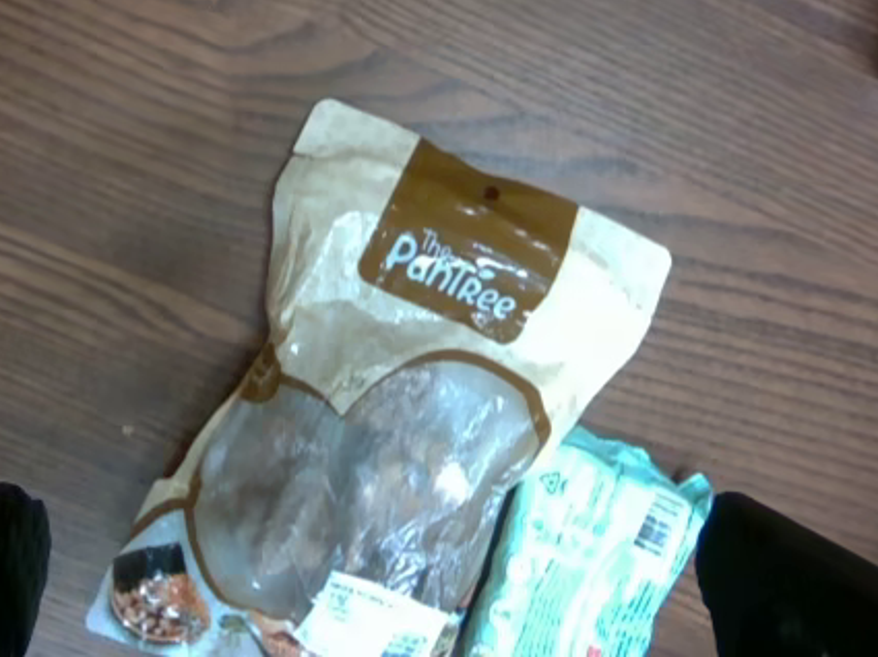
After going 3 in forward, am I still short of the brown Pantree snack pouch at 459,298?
yep
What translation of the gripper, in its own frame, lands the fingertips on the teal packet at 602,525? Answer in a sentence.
Expressed in the hand's own frame, the displacement to the teal packet at 602,525 is 3.8 in right, 5.2 in down and 5.1 in forward.
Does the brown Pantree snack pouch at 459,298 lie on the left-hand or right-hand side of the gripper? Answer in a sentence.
In the photo, the brown Pantree snack pouch at 459,298 is found to the right of the gripper.
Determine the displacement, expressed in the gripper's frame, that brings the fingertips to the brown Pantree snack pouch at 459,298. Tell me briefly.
It's 1.4 in right, 1.7 in down and 6.0 in forward.
